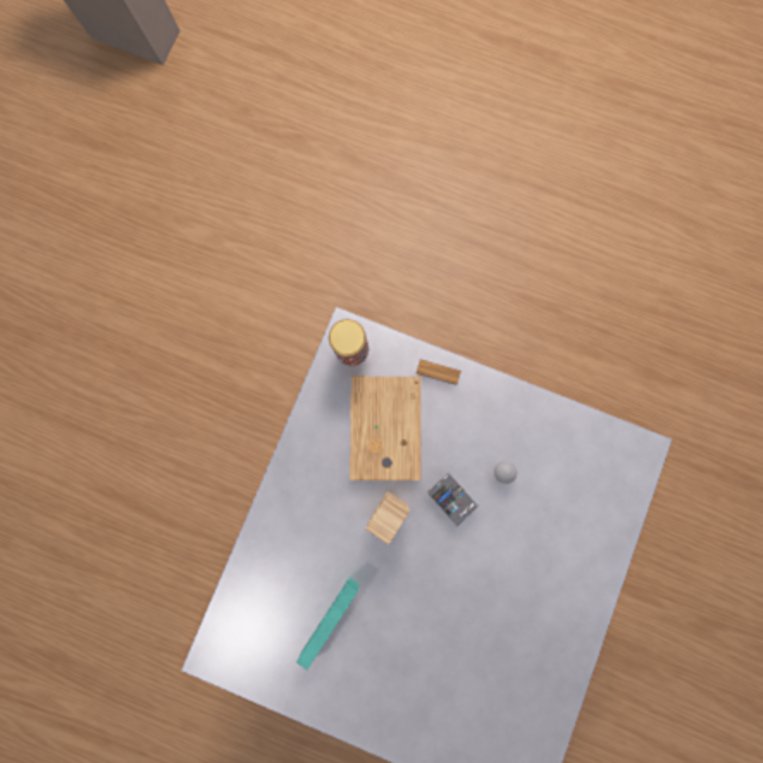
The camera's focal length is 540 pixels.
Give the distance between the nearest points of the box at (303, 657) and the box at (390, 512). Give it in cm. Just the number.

10.5

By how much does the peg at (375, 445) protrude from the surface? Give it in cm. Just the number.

0.8

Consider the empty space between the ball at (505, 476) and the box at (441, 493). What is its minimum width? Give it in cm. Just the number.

5.8

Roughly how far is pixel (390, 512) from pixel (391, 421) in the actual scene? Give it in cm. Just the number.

17.9

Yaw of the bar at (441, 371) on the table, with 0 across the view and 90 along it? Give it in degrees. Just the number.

16

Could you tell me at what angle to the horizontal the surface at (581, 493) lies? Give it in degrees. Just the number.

0

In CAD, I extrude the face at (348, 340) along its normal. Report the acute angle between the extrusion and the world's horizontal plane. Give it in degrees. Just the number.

90

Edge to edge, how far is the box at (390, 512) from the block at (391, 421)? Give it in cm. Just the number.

2.2

